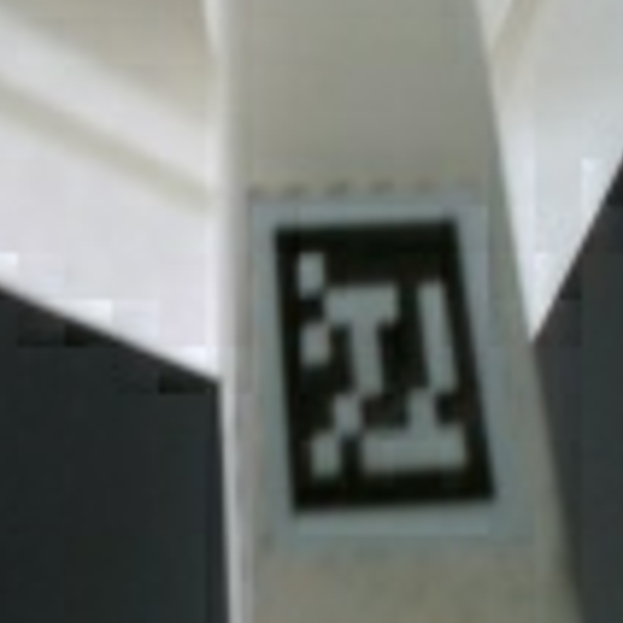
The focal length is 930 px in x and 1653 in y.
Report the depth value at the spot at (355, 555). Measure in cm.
About 8.7 cm.
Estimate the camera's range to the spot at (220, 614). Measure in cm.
About 23.5 cm.
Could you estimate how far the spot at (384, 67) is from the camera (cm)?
About 11.0 cm.
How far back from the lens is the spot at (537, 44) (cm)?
About 13.9 cm.
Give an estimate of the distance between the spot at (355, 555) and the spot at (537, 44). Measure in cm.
About 6.8 cm.
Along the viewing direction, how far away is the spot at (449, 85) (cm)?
About 11.0 cm.
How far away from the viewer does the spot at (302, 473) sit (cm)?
About 9.0 cm.
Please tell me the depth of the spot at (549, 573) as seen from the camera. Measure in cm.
About 8.8 cm.
